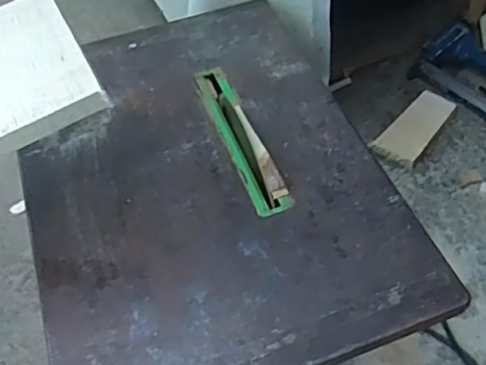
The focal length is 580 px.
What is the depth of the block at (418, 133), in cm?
92.8
